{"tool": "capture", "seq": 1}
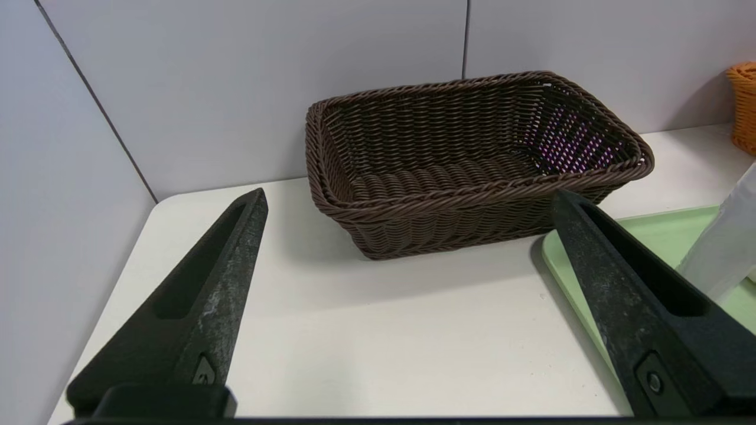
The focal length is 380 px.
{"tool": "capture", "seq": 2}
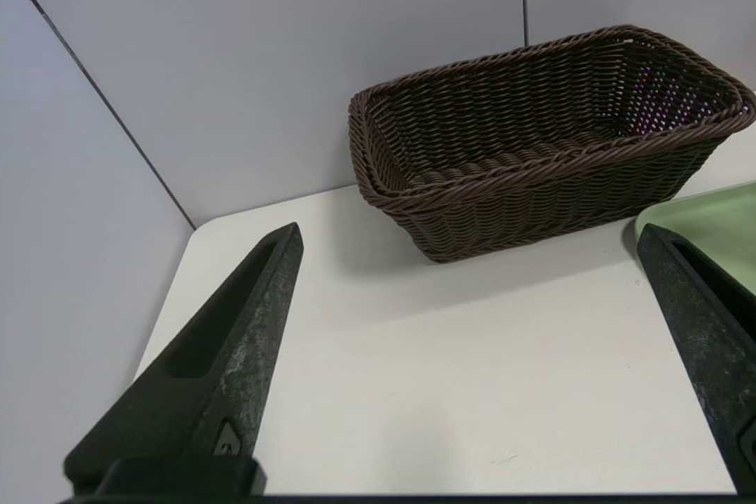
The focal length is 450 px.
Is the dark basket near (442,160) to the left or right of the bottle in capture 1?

left

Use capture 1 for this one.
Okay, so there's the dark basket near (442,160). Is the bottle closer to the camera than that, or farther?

closer

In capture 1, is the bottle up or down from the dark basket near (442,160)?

down

